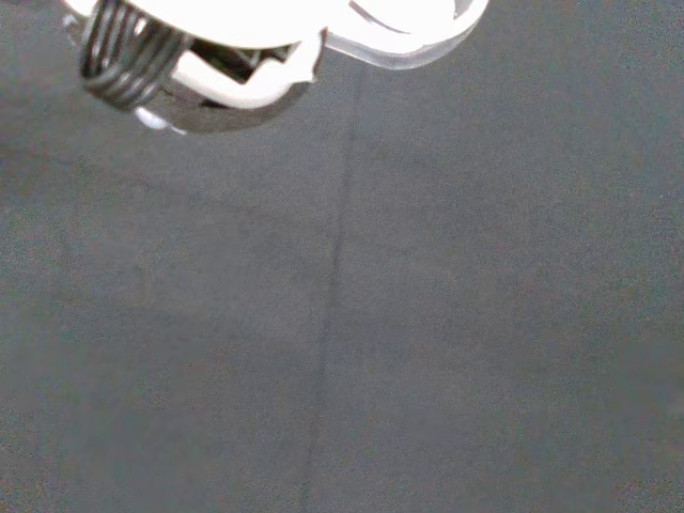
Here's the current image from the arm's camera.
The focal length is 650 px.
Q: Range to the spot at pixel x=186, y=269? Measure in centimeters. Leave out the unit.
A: 30.4
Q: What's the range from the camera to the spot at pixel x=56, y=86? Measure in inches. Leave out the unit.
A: 12.7
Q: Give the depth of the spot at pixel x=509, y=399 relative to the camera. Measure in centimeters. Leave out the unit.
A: 33.1
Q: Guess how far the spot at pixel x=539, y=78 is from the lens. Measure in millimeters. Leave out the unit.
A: 445
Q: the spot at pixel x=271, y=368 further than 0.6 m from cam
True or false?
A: false
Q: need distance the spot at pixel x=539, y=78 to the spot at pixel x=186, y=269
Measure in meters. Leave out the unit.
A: 0.280
